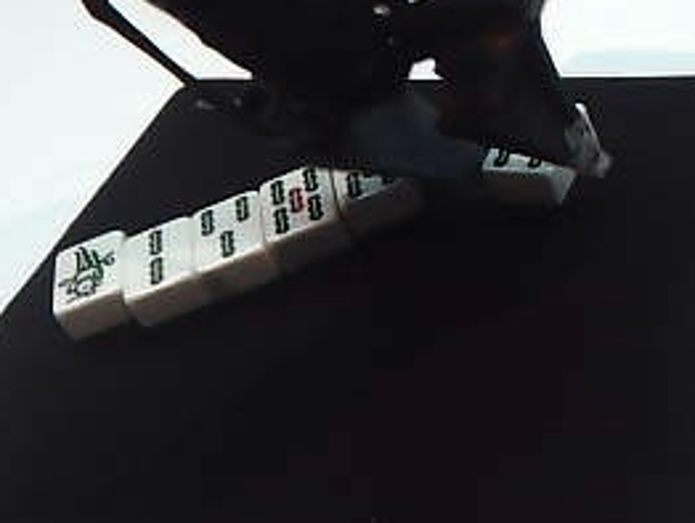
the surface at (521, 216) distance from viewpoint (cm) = 50
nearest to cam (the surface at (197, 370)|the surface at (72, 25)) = surface at (197, 370)
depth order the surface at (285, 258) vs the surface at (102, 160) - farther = surface at (102, 160)
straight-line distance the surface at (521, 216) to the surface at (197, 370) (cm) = 15
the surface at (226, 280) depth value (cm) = 53
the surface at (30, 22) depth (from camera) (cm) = 82
